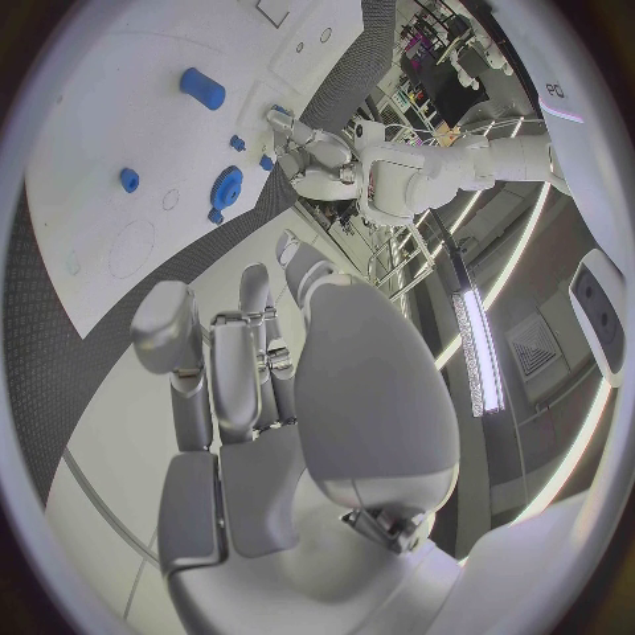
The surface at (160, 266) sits 21.0 cm from the camera.
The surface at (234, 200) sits 25.5 cm from the camera.
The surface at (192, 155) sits 13.9 cm from the camera.
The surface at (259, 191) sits 36.9 cm from the camera.
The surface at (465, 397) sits 167.8 cm from the camera.
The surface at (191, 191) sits 17.5 cm from the camera.
